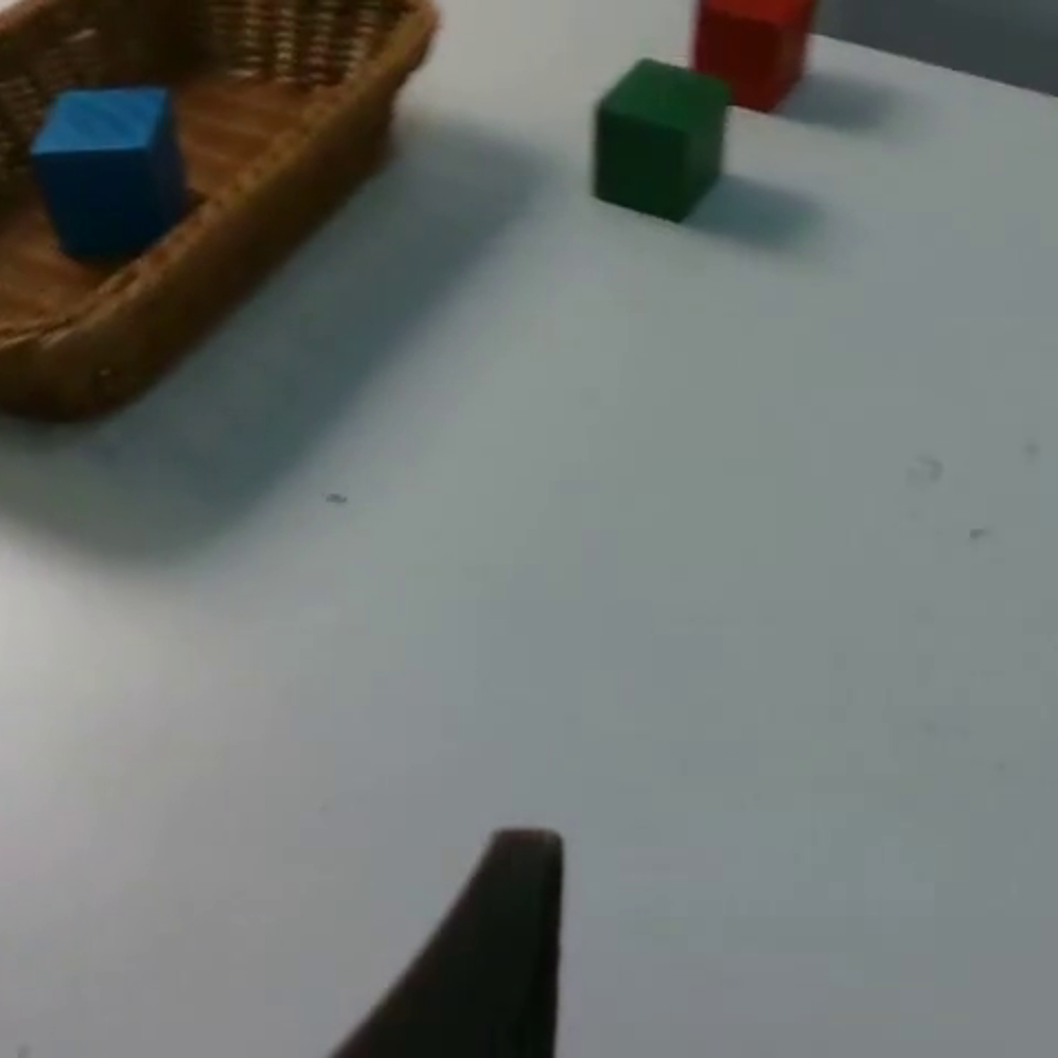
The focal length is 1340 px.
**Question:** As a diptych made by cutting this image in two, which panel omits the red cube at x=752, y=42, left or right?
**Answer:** left

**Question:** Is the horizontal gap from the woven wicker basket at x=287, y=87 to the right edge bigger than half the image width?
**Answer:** yes

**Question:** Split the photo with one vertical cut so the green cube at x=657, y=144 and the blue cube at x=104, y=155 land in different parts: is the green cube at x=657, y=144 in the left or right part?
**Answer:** right

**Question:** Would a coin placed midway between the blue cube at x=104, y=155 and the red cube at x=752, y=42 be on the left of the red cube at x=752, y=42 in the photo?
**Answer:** yes

